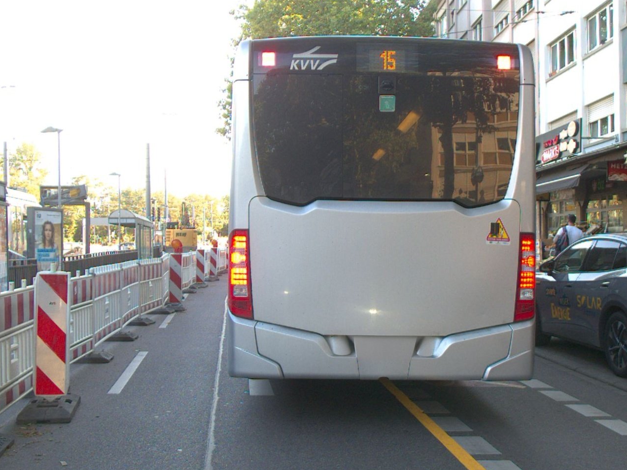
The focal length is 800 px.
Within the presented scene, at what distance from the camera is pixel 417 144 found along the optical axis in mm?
6285

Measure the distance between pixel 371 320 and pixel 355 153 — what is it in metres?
1.26

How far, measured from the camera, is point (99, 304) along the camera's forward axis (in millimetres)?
10282

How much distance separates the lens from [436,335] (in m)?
6.34

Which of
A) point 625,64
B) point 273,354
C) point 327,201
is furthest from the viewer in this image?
point 625,64

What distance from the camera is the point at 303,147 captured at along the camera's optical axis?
632cm

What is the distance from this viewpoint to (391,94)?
6287mm

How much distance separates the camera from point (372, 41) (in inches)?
247

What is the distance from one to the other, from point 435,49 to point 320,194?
142 cm

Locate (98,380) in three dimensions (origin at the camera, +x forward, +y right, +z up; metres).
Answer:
(8.56, -2.31, -1.49)

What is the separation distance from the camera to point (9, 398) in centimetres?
673

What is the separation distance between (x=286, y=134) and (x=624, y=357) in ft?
16.9

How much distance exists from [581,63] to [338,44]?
73.5ft

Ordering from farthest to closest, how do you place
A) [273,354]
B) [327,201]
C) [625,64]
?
1. [625,64]
2. [327,201]
3. [273,354]

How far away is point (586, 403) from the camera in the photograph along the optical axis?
7657 millimetres

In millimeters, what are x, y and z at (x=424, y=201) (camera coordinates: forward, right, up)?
(6290, 878, 251)

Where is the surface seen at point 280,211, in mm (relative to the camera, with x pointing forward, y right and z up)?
(6219, -259, 175)

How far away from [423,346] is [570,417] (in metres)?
1.72

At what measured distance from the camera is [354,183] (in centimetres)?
628

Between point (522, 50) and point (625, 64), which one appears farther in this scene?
point (625, 64)

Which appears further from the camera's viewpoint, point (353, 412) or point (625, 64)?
point (625, 64)

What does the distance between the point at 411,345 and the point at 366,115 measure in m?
1.77
